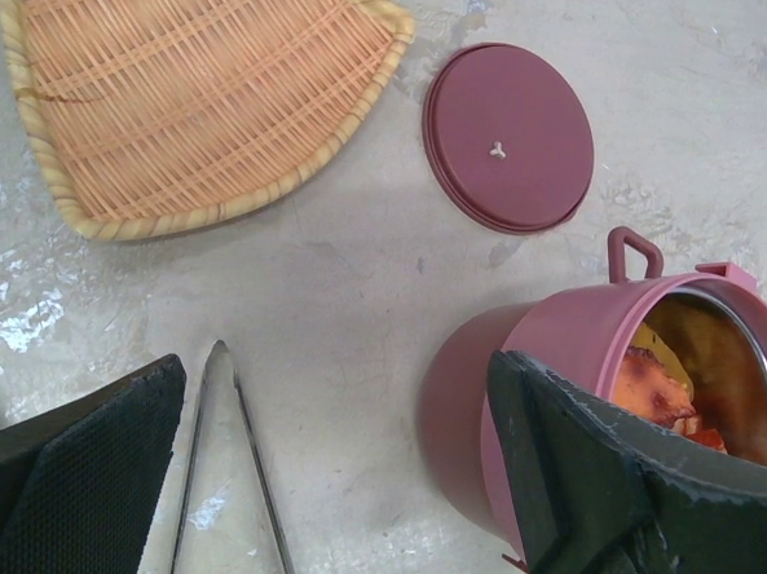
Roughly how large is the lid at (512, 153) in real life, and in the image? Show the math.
True span ≈ 14.0 cm
Opposite edges: (476, 46), (538, 230)
Span in the image = √((538 − 476)² + (230 − 46)²) = 194 px
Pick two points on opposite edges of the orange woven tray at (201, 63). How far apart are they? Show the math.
True span ≈ 19.1 cm
Opposite edges: (16, 96), (378, 96)
Span in the image = 378 − 16 = 362 px
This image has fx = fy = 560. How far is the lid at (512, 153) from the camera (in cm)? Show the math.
Depth = focal length × true span ÷ span in the image = 560 × 14.0 ÷ 194 = 40.4 cm
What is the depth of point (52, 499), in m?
0.080
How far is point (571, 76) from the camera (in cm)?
44.3
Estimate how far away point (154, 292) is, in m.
0.309
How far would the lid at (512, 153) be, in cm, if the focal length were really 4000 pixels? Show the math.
Depth = focal length × true span ÷ span in the image = 4000 × 14.0 ÷ 194 = 288.7 cm
